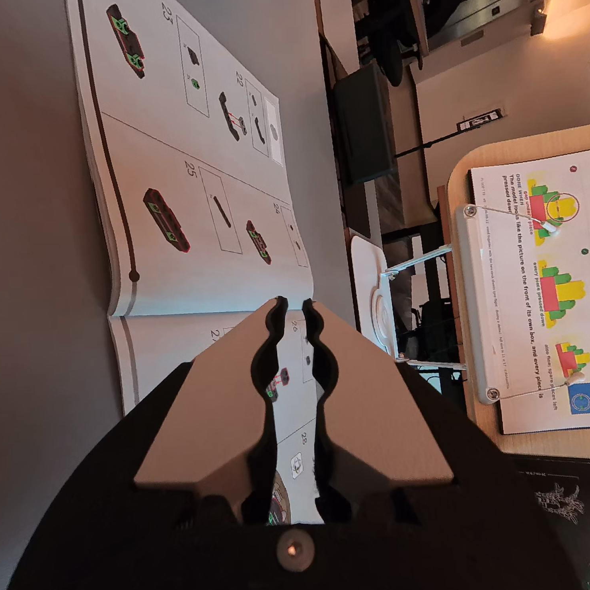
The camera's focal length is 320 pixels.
How far is pixel <402, 520> from me, looking through this camera, in inches? A rough figure will do.

2 inches

What's the camera depth reading for pixel <580, 563>, in inches? A rough figure will do.

9 inches

Give the depth of pixel <159, 122> relative to the camera. [inches] A rough figure will do.

7 inches

How far off is pixel <438, 388> from pixel <580, 563>, in inches? A rough figure will do.

62 inches

Need to know the nearer one: pixel <271, 168> or pixel <438, 388>.

pixel <271, 168>

Less than 1 inch between the lens and pixel <125, 430>? (Y/N)

N

Find the distance between pixel <567, 534> and the camera. [inches] A rough figure will do.

9 inches

Estimate, in the real 3D scene, the distance from pixel <567, 534> to pixel <402, 520>. [inches] A rough figure will do.

12 inches

